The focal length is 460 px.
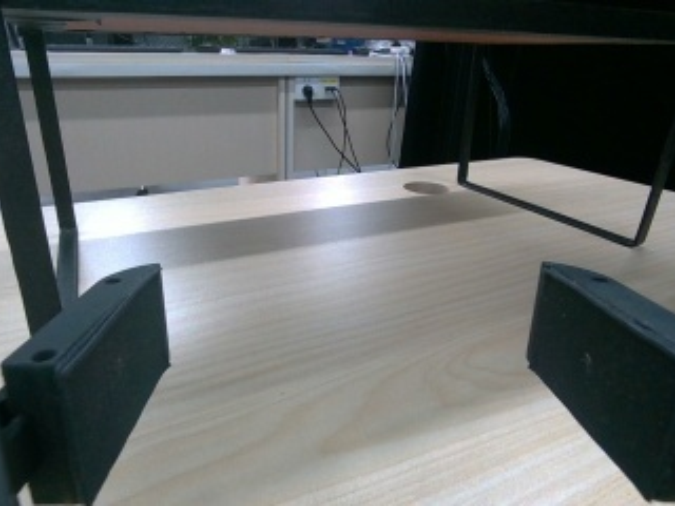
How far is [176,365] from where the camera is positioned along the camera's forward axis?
8.18 inches

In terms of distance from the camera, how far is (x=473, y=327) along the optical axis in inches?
10.07

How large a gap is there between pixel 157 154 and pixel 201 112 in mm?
184

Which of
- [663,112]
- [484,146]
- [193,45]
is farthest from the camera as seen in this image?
[193,45]

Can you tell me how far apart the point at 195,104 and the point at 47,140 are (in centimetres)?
108.8

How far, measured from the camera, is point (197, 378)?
200 millimetres

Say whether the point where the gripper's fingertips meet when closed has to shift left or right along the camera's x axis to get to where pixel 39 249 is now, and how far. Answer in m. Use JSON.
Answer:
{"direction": "left", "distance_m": 0.114}

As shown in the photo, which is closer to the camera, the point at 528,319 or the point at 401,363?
the point at 401,363

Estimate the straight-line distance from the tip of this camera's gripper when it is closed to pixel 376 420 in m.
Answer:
0.09

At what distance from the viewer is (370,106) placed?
160.2cm

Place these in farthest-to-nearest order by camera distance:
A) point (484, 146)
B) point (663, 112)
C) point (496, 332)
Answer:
point (484, 146) → point (663, 112) → point (496, 332)

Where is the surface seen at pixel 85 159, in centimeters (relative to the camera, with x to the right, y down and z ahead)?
(-72.1, -26.8, 125.8)

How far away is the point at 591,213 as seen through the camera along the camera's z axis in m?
0.47

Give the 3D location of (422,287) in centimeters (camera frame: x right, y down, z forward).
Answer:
(5.4, 2.3, 29.9)

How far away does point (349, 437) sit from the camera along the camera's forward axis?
0.17 meters

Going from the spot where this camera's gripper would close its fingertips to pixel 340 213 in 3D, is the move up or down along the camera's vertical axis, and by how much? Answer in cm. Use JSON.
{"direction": "up", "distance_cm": 4.3}

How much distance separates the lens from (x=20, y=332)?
0.735ft

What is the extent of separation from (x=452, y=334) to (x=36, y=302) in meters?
0.20

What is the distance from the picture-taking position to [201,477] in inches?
5.93

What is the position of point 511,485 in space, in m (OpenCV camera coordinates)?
(0.059, 0.079, 0.157)

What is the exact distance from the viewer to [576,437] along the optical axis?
0.599 ft

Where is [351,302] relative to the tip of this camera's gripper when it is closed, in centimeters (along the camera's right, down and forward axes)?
(0.4, 2.3, 16.3)

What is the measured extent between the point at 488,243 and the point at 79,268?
0.31 meters

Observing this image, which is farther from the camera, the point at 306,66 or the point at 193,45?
the point at 193,45

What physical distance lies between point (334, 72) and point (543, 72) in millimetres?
617

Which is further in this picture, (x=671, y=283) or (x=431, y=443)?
(x=671, y=283)

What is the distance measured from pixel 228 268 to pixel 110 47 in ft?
4.68
